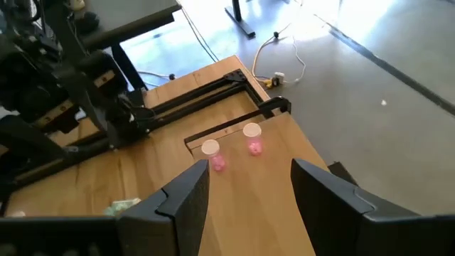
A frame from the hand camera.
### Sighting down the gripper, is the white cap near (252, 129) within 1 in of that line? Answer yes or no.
no

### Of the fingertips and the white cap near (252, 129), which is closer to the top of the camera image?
the white cap near (252, 129)

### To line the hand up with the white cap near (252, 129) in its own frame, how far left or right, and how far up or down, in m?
right: 0.020 m, down: 0.070 m

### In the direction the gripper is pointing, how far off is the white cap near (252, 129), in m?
about 0.235 m

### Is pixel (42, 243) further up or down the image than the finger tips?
down

